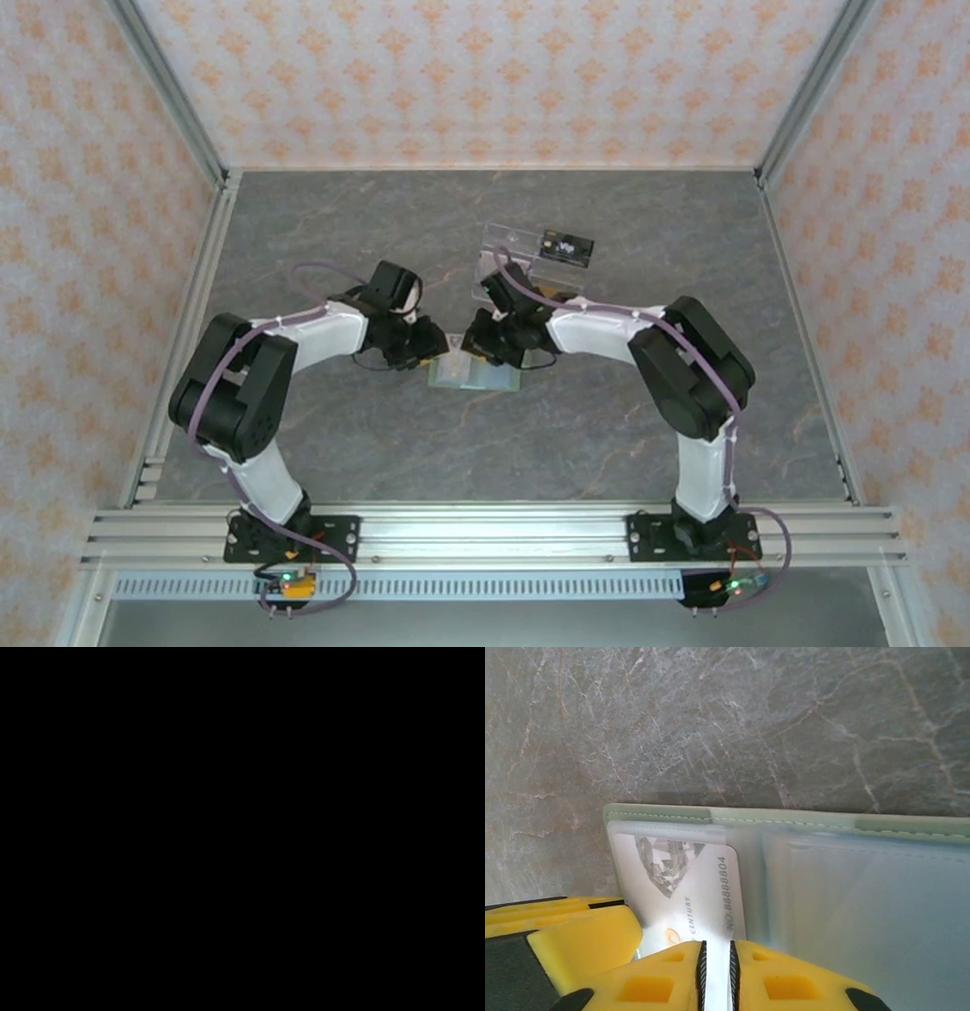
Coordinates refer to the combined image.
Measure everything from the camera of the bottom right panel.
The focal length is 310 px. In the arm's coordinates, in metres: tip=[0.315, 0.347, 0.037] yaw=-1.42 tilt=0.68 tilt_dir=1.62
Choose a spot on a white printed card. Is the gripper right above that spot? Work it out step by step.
White printed card: pixel (691, 879)
Spot straight below the gripper: (742, 932)
Offset right in the image ≈ -0.020 m
Offset up in the image ≈ 0.012 m
Image right, in the arm's axes = (cos(yaw), sin(yaw)) = (cos(-1.42), sin(-1.42)) = (0.150, -0.989)
Image up, in the arm's axes = (-sin(yaw), cos(yaw)) = (0.989, 0.150)
Move = offset right × image right + offset up × image up = -0.020 × (0.150, -0.989) + 0.012 × (0.989, 0.150) = (0.009, 0.022) m
Target = tip + move = (0.315, 0.347) + (0.009, 0.022) = (0.324, 0.369) m
Distance to move = √(0.009² + 0.022²) = 0.024 m
Lined up (within 0.02 m)? 0.024 ≥ 0.02, so no
